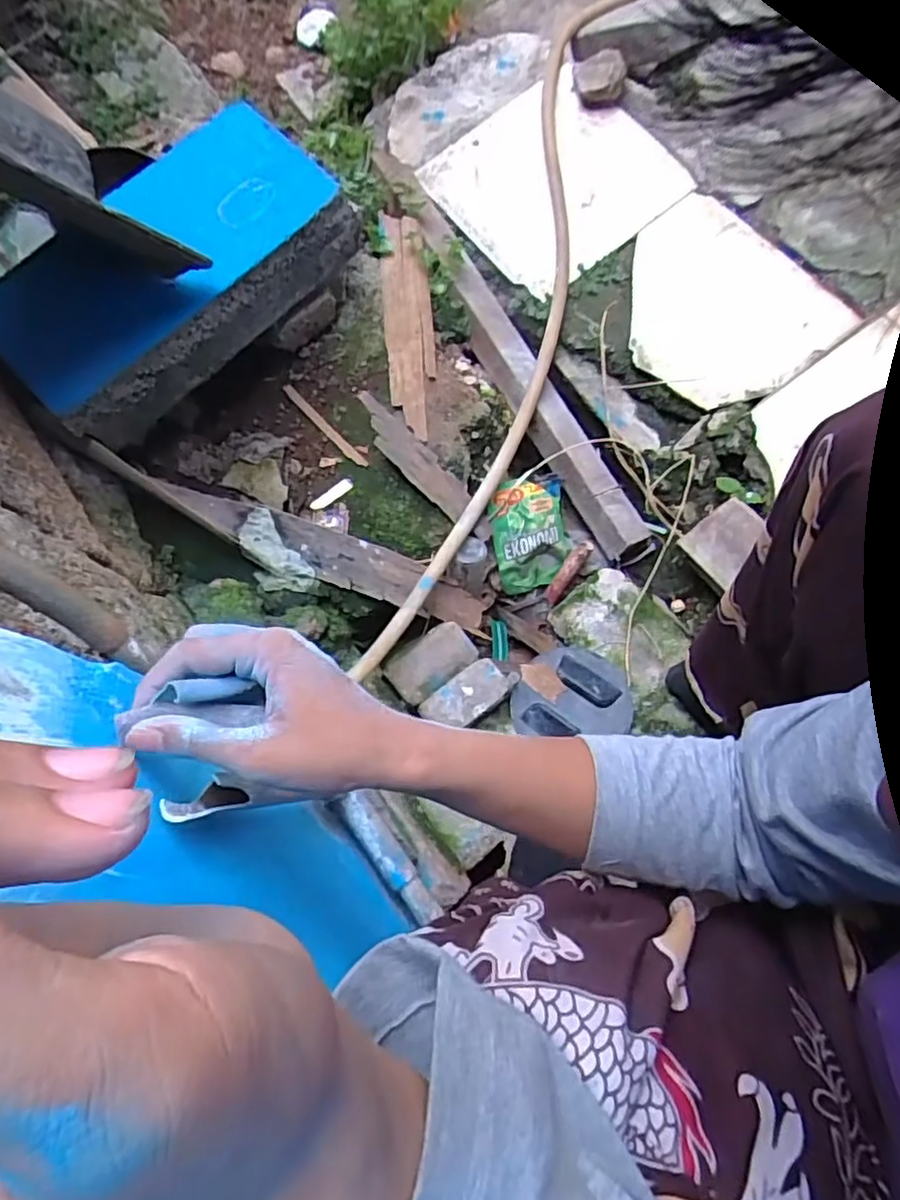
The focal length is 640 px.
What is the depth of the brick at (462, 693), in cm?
74.2
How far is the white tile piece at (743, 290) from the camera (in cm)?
83.4
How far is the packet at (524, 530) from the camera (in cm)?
84.6
